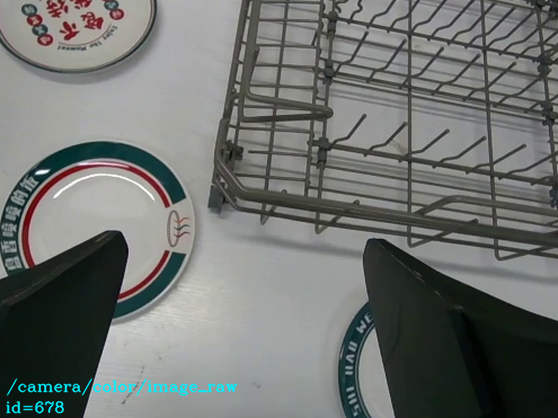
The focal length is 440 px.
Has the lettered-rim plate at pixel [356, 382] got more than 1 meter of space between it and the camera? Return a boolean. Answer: false
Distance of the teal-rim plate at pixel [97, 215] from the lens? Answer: 0.475 meters
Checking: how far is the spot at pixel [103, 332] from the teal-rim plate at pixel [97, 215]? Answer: 0.375 meters
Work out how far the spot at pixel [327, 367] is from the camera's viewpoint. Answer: 0.484 meters
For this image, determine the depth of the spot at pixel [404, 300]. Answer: 0.110 meters
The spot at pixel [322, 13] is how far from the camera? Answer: 0.580 meters
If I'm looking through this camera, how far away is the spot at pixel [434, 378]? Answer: 0.091 meters
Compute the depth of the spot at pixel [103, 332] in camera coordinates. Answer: 0.130 meters
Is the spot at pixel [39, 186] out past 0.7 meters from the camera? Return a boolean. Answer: false
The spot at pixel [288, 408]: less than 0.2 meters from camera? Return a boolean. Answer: false
